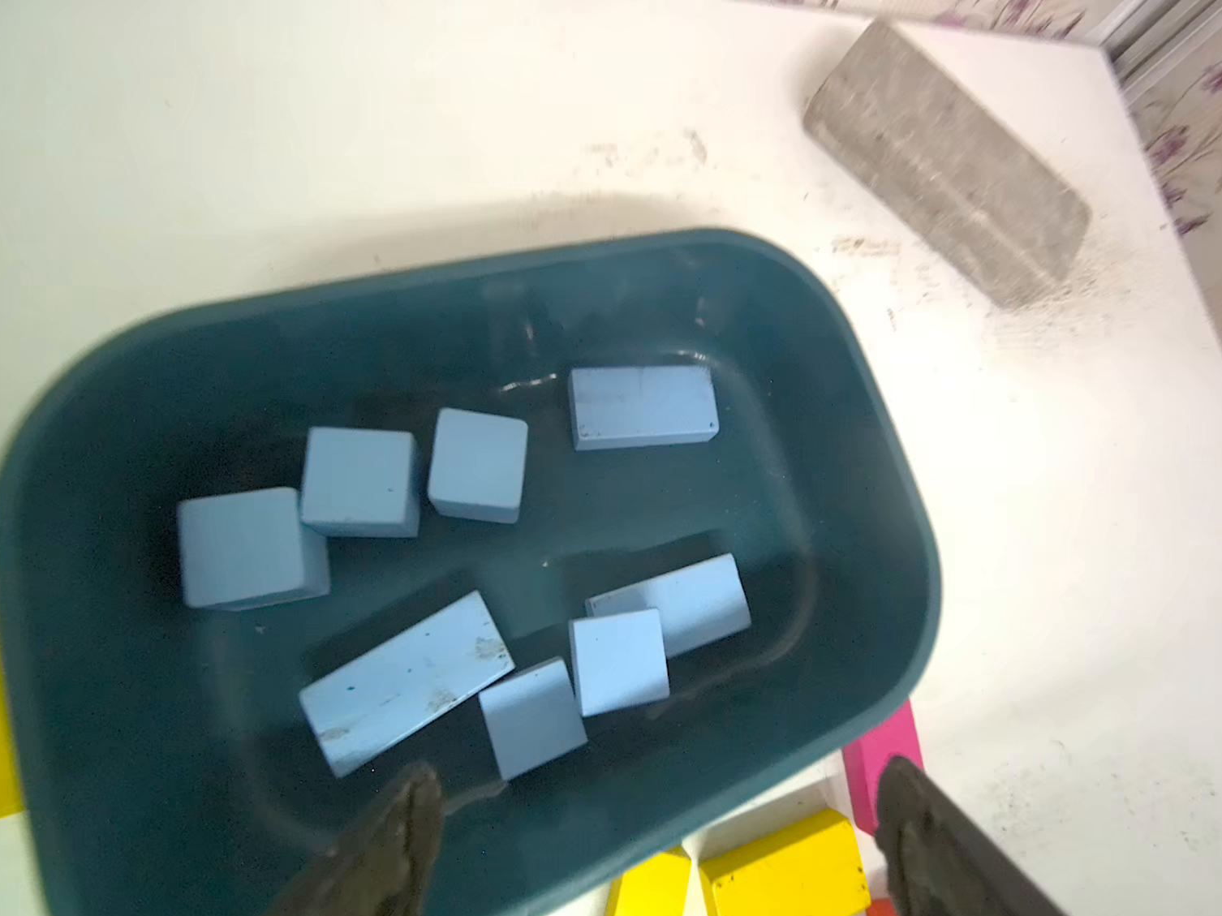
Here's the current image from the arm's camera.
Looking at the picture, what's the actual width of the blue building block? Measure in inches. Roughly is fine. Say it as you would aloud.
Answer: One inch.
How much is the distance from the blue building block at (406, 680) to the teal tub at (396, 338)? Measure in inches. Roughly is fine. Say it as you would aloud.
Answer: Four inches.
